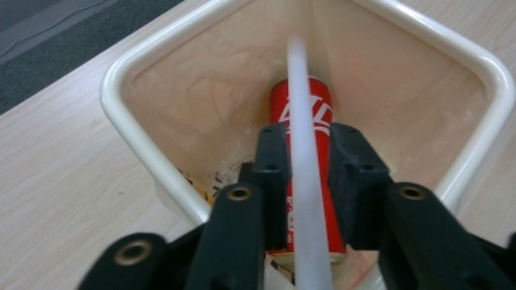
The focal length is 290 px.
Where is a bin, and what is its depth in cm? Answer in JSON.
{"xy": [421, 87], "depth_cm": 19.0}
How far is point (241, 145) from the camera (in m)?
0.270
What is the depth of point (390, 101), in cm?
22.2
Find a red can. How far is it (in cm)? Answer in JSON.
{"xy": [322, 109], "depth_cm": 23.7}
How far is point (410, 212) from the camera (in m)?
0.064
